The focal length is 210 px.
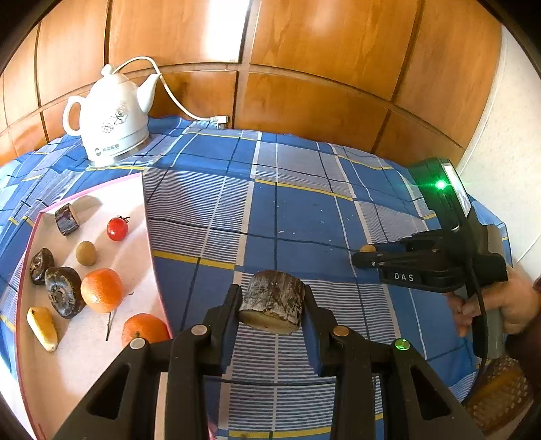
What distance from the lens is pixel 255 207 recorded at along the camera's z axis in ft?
0.879

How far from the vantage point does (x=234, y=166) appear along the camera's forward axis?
1.055ft

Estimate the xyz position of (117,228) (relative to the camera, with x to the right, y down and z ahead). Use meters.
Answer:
(-0.160, -0.007, 0.178)

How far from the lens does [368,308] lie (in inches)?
7.59

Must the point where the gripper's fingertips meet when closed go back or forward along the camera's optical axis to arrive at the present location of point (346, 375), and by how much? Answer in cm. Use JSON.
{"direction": "back", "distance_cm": 8.0}

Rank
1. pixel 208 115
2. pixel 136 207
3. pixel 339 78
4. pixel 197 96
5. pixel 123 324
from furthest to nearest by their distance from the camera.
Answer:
pixel 208 115, pixel 197 96, pixel 339 78, pixel 136 207, pixel 123 324

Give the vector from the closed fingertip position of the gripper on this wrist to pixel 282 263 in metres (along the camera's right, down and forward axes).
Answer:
(0.015, -0.006, 0.085)

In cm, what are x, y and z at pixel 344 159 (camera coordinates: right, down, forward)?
(16.8, -17.0, 42.1)

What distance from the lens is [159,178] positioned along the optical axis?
0.271 m

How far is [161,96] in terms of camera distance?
37.9 centimetres

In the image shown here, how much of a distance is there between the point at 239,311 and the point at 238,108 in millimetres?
481

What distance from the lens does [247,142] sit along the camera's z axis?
0.394 meters

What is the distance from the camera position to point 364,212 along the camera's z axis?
304mm

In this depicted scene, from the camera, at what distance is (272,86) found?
1.264 feet

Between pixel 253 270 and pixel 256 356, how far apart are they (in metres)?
0.085

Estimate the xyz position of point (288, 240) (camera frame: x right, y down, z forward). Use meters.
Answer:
(0.023, 0.005, 0.239)

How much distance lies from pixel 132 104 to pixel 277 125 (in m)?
0.338

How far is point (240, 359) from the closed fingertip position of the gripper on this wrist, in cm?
6.7

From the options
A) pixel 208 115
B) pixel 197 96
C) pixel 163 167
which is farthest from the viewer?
pixel 208 115

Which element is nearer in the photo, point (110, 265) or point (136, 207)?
point (110, 265)

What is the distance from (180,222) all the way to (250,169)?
0.151m

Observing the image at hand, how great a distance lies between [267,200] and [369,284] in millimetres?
171

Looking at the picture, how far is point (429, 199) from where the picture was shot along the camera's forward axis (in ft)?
0.392

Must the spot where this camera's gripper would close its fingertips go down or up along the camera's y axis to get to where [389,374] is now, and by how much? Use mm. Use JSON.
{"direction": "down", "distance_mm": 17}

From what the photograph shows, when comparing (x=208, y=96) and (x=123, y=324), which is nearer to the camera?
(x=123, y=324)

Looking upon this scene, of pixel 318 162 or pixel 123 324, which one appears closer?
pixel 123 324

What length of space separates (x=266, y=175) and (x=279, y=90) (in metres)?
0.250
